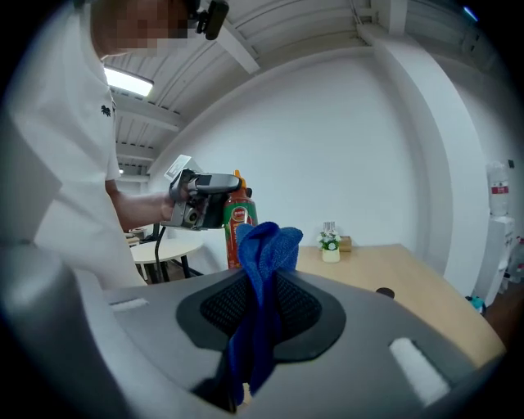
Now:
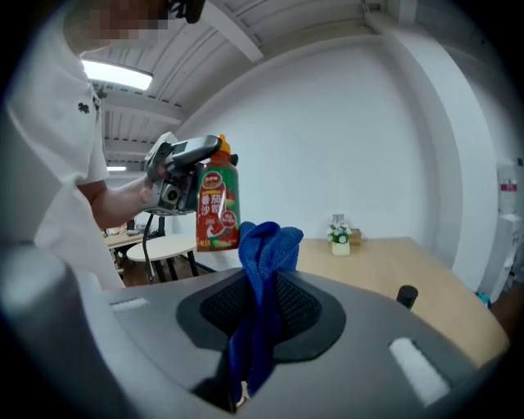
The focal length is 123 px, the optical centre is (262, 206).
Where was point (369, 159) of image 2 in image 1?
[359, 169]
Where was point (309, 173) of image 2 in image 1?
[301, 182]
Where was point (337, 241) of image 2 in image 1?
[327, 247]
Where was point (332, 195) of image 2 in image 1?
[323, 204]
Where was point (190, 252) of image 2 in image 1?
[183, 257]
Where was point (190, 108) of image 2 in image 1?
[188, 116]
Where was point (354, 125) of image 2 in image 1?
[344, 136]
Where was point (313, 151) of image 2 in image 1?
[305, 161]
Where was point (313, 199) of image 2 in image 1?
[305, 207]
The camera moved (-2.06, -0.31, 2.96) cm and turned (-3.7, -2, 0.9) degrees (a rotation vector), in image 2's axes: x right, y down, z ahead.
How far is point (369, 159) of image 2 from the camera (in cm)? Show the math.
Same point in image 1: (359, 169)
Lens distortion: too large to triangulate
Depth: about 68.6 cm
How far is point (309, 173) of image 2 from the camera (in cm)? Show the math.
Same point in image 1: (301, 182)
Lens distortion: small
Without the rotation = (301, 182) rotated by (3.7, 2, -0.9) degrees = (306, 173)
Parallax in x = 306 - 309 = -3 px, too small to triangulate
Depth: about 92.3 cm
